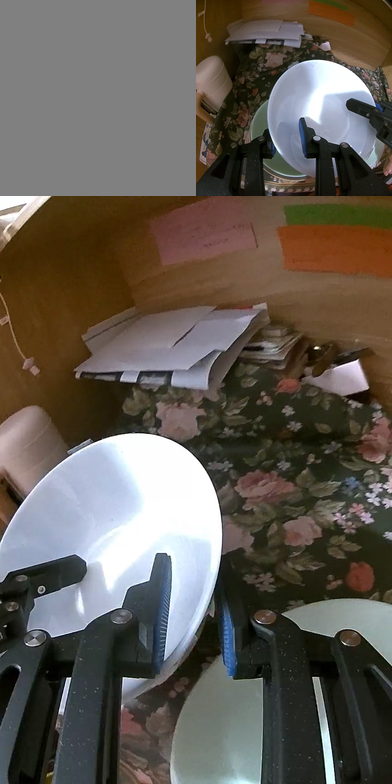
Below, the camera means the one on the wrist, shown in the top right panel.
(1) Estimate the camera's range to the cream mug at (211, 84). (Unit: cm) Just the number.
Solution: 11.6
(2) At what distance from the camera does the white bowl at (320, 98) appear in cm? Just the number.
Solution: 14.3
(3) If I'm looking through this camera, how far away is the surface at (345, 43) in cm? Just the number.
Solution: 32.4
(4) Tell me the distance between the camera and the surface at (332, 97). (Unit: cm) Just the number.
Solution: 14.3
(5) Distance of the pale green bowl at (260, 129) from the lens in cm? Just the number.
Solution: 12.1
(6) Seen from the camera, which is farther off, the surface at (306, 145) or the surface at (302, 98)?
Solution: surface at (302, 98)
